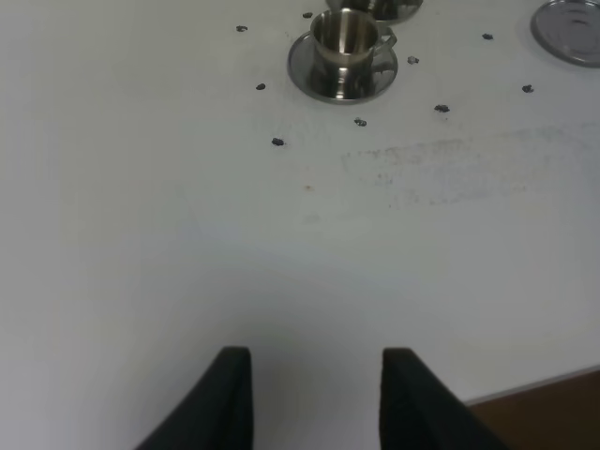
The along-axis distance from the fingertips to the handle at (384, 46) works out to 40 cm.
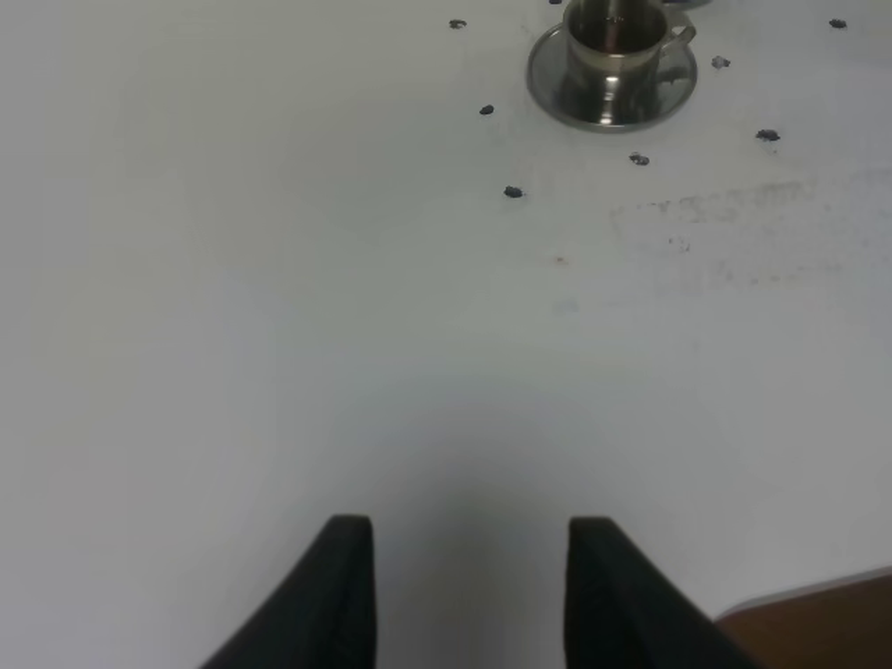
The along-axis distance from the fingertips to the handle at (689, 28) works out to 40 cm.
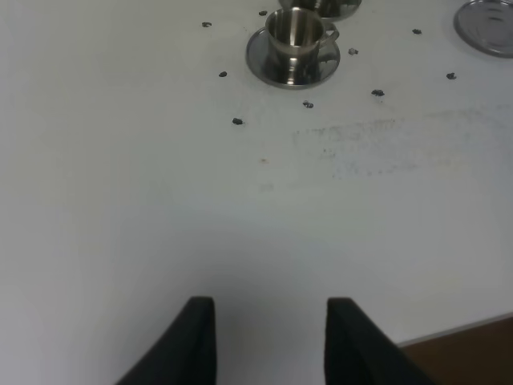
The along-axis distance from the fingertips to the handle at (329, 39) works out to 40 cm.
